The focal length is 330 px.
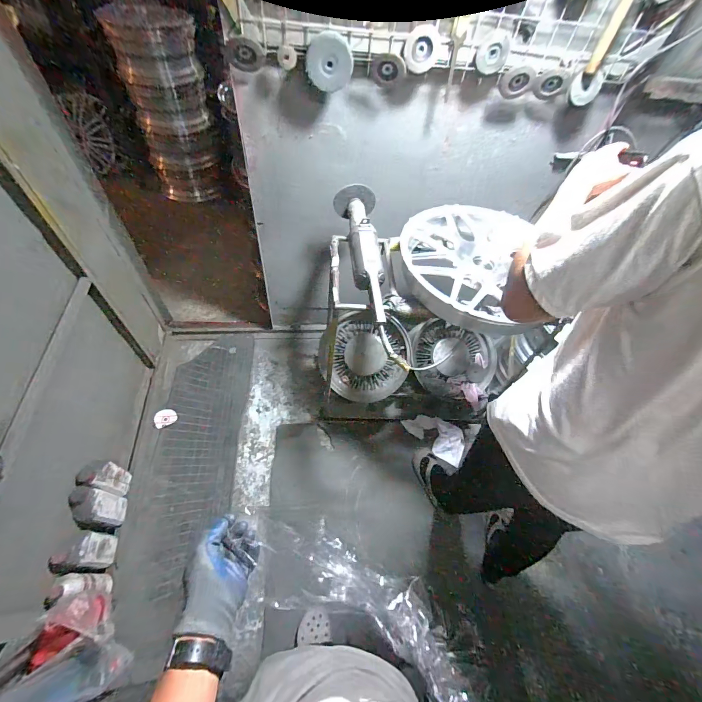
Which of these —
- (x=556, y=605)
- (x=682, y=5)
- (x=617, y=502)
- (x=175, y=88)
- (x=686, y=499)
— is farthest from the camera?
(x=175, y=88)

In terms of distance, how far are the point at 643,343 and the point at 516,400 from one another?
0.25 m

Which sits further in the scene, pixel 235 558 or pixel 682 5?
pixel 682 5

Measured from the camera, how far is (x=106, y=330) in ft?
3.71

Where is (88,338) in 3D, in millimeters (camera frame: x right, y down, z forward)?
(-835, -41, 1046)

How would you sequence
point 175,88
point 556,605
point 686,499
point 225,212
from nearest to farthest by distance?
point 686,499
point 556,605
point 175,88
point 225,212

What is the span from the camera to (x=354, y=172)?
1095 mm

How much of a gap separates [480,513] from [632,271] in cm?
106.5

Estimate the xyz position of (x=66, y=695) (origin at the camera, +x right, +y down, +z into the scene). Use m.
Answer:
(-0.592, 0.717, 0.682)

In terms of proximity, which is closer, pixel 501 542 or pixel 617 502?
pixel 617 502

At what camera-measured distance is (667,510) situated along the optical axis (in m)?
0.50

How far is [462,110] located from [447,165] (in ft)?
0.52

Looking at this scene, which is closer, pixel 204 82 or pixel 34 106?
pixel 34 106

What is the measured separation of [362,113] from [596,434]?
98.0 centimetres

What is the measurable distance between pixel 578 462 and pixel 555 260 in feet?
1.09

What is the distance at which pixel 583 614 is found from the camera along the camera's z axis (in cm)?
107.9

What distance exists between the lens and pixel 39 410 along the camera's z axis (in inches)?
33.53

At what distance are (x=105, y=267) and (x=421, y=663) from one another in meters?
1.37

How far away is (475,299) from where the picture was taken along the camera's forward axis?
842 millimetres

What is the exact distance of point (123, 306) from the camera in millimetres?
1210

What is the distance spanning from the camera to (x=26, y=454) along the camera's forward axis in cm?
78.8

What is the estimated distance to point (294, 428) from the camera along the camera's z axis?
4.467 feet

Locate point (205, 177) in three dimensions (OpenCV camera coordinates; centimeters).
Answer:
(-90.7, -107.6, 204.1)
